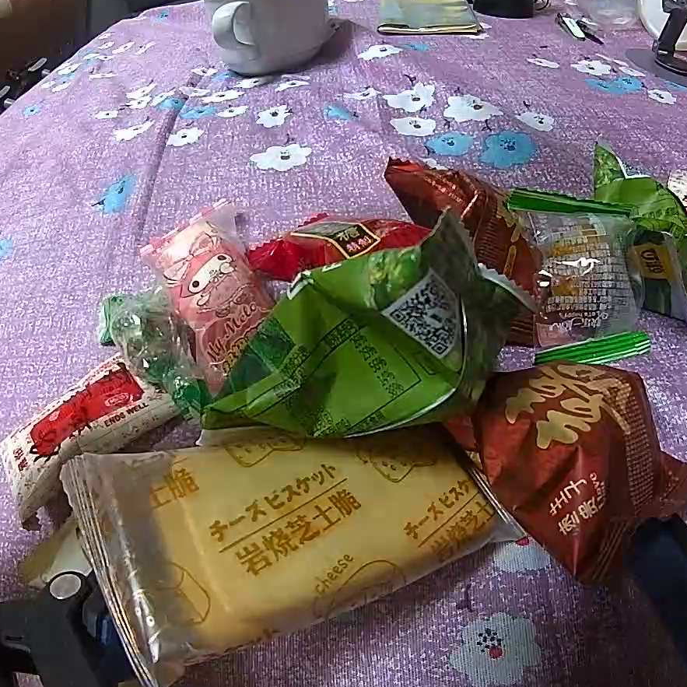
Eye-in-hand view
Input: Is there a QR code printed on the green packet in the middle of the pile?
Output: Yes, there is.
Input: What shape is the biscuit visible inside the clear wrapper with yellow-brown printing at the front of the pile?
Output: Rectangular
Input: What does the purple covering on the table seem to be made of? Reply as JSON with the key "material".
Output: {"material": "fabric"}
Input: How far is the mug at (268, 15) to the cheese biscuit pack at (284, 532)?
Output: Around 28.7 cm, point to point.
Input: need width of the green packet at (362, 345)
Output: My estimate is 3.1 cm.
